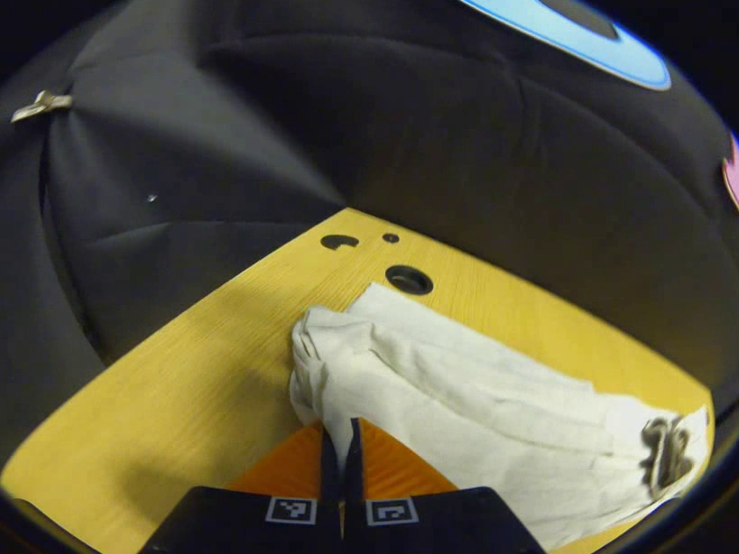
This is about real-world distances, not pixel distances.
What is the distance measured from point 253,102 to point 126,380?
0.40m

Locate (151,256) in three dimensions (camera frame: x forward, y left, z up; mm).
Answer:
(365, 346, 44)

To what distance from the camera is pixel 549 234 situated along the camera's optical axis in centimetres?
31.3

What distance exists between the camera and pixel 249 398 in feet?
0.49

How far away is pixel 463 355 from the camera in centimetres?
21.9

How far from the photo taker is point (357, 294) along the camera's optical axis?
0.27 m

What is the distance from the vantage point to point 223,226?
40.1cm

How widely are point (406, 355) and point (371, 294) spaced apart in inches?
3.40

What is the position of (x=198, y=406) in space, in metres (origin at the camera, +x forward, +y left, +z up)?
(0.133, 0.100, -0.086)

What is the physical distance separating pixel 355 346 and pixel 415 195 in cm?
25.0

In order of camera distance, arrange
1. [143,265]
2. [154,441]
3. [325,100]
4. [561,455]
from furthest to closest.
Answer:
[143,265]
[325,100]
[561,455]
[154,441]

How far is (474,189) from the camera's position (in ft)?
1.05

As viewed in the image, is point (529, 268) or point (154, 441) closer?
point (154, 441)

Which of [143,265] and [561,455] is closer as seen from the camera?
[561,455]

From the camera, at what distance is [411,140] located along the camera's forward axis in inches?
11.83

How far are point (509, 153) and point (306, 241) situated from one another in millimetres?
260

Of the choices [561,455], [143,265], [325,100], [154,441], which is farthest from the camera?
[143,265]

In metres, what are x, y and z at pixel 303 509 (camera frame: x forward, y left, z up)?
(0.053, 0.016, -0.072)

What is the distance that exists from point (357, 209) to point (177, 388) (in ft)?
1.17

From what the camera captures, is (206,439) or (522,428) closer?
(206,439)

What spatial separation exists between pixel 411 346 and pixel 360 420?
0.09 meters

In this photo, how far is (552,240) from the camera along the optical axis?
0.32 metres

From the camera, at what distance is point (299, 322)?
0.21m
